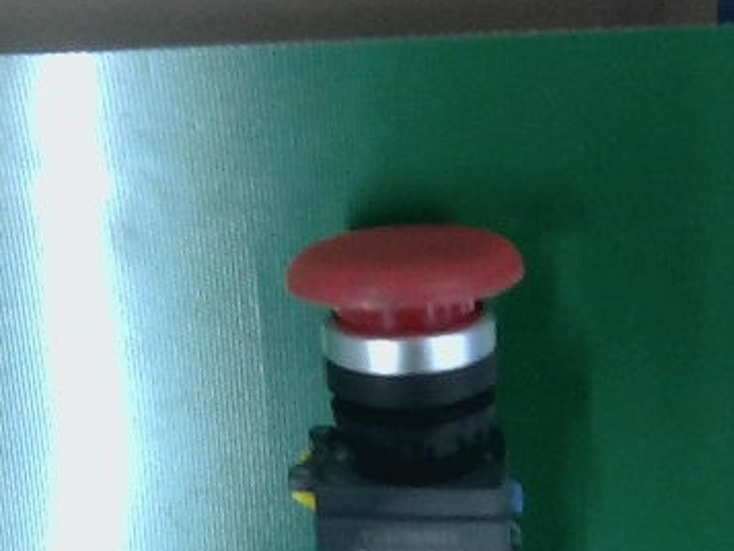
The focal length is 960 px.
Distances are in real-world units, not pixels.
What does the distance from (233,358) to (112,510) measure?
43mm

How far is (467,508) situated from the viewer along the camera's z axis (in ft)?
0.496

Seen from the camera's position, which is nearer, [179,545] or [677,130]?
[677,130]

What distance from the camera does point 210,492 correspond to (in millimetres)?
193

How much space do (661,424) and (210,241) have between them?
9.3 cm

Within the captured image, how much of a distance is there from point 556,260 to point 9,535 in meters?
0.127

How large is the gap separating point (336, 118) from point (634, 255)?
60 millimetres

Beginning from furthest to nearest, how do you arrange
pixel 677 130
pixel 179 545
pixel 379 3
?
pixel 379 3 → pixel 179 545 → pixel 677 130

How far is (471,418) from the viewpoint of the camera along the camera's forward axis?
0.153m

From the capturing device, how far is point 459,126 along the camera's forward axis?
0.175 metres

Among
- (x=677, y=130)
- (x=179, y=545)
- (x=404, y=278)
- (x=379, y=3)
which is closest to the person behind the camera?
(x=404, y=278)

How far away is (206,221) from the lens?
18.4 cm

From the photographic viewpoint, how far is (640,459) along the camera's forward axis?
0.181m

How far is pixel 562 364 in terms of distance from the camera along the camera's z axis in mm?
180

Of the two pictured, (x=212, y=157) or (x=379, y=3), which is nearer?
(x=212, y=157)

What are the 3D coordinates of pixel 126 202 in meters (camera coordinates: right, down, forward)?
(-0.046, -0.014, 0.185)

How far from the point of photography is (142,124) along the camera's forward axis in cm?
18.2

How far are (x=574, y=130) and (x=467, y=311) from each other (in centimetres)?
4.2

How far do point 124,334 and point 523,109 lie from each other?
0.288 ft

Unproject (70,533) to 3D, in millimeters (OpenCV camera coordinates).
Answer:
(-62, 54, 198)

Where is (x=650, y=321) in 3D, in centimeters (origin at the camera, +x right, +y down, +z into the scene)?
(5.3, 0.9, 17.7)

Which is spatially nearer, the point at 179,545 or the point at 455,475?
the point at 455,475

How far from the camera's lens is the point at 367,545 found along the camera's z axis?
6.12 inches
